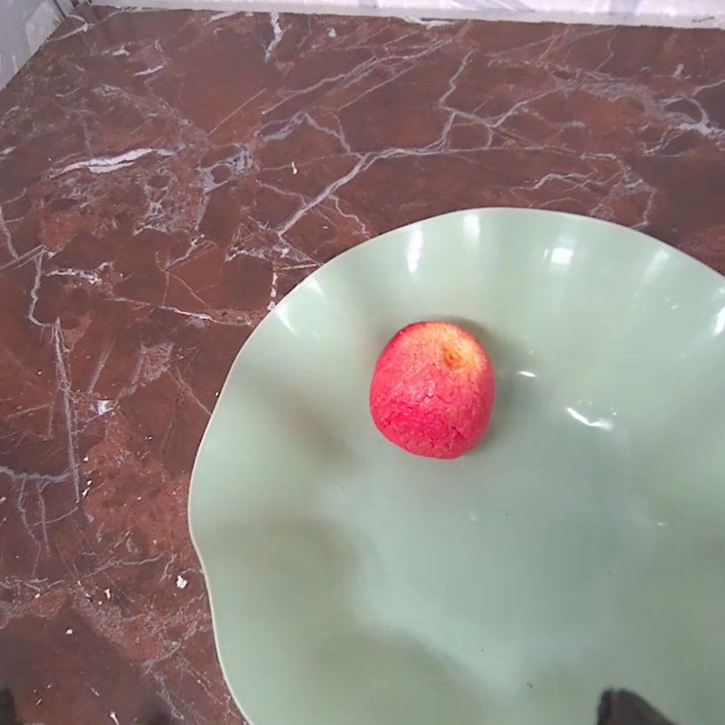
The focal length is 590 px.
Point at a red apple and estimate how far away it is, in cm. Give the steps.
Pixel: (432, 380)
Edges: (374, 373), (493, 405)
Size in the image = sqrt((493 - 374)^2 + (405 - 373)^2) = 123 px
Actual size ≈ 5.2 cm
Distance = focal length * actual size / size in the image = 590 * 5.2 / 123 = 24.9 cm
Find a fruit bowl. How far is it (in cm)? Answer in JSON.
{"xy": [640, 546], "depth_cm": 23.1}
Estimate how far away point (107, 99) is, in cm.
54.0
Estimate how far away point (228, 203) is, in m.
0.421
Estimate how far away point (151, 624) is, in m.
0.291
